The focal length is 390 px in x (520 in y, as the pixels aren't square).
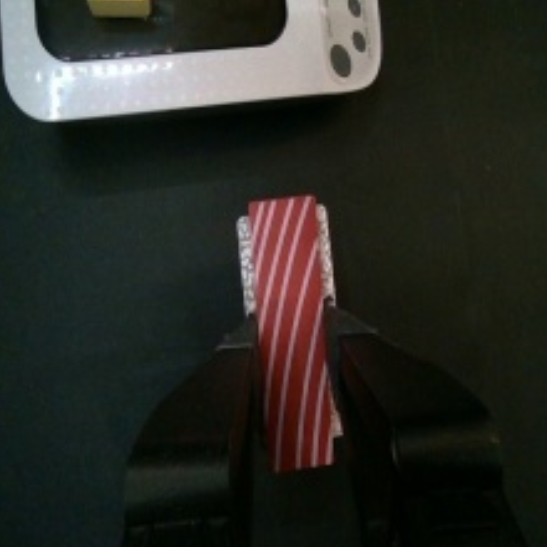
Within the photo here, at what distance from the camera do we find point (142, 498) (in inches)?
2.79

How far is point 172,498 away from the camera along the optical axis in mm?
71

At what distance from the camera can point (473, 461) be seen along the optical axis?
0.071 metres

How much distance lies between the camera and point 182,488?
2.78 inches

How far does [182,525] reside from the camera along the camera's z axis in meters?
0.071

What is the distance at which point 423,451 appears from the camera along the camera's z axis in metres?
0.071

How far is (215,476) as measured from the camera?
0.071m

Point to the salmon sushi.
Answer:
[289, 297]
